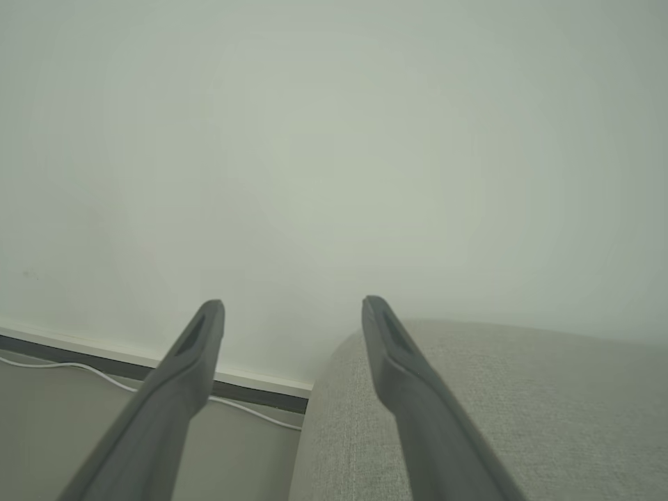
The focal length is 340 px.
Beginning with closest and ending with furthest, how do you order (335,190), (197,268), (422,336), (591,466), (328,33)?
(591,466) → (422,336) → (328,33) → (335,190) → (197,268)

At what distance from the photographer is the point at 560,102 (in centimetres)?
40.1

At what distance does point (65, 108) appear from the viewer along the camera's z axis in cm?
43.7

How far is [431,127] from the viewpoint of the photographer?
42.2cm

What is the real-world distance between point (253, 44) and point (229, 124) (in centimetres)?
9.4

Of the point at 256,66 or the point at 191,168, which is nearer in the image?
the point at 256,66

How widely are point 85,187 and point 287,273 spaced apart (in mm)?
339

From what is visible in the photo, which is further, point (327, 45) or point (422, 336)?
point (327, 45)

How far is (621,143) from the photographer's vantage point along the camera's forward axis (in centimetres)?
41.2

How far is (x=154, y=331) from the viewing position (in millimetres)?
599

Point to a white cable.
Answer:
(53,365)

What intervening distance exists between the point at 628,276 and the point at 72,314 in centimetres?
91.0

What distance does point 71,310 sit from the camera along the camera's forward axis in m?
0.597

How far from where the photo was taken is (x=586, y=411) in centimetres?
24.3

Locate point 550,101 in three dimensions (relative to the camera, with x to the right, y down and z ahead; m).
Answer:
(0.230, -0.158, 0.401)

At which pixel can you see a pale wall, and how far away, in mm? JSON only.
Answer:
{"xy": [290, 139], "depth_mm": 438}

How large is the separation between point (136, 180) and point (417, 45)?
402 mm

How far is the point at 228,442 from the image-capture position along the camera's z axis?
1.845 ft

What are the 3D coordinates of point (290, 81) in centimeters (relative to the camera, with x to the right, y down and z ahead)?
(-5.2, -19.7, 41.0)
